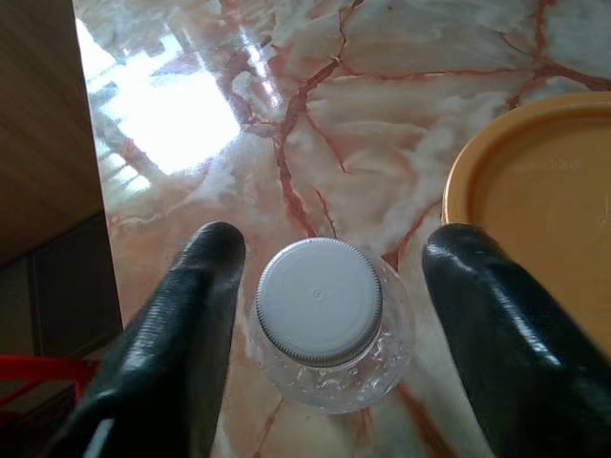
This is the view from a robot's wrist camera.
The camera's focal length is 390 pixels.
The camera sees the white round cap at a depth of 8.6 centimetres.
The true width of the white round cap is 2.7 centimetres.
